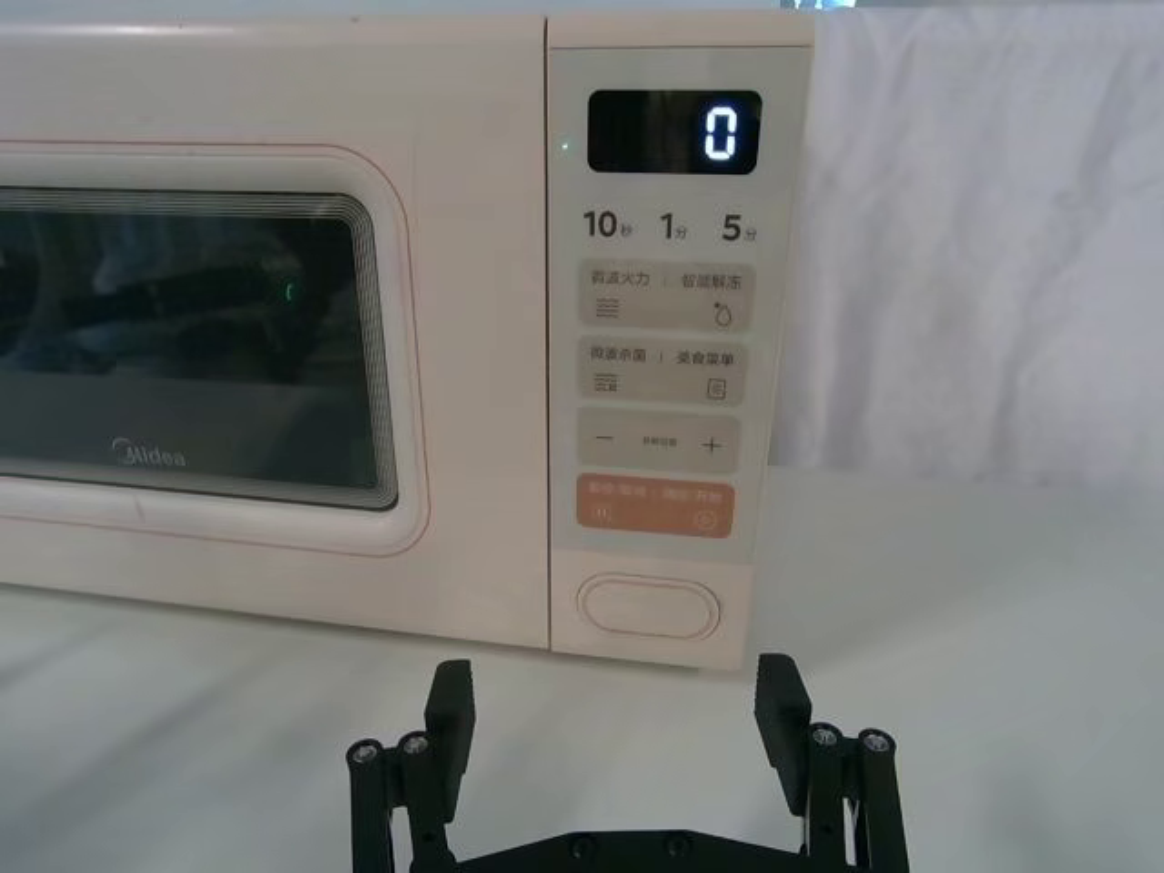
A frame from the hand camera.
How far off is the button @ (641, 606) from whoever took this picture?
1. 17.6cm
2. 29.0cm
2
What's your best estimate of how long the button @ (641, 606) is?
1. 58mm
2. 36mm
1
